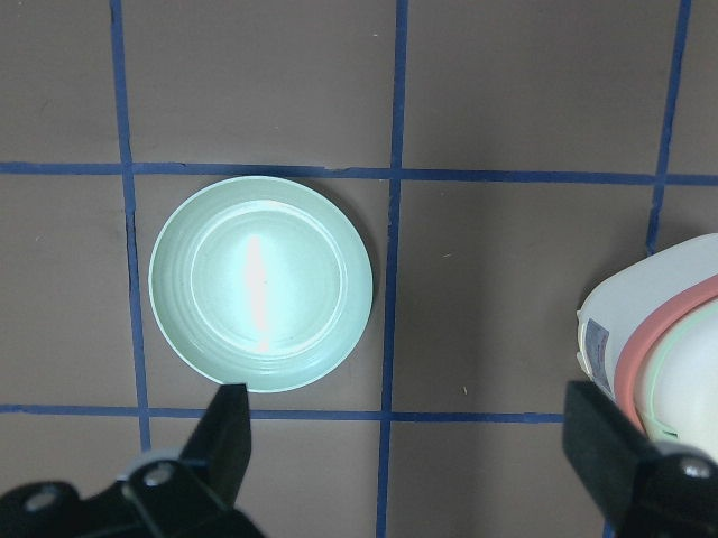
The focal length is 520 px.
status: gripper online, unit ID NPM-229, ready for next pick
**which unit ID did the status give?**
The unit ID is NPM-229.

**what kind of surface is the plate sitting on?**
It's on a flat grey-brown surface marked with a grid of lines.

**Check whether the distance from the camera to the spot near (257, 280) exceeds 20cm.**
Yes.

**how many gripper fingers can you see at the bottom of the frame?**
Two gripper fingers are visible.

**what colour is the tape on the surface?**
Blue

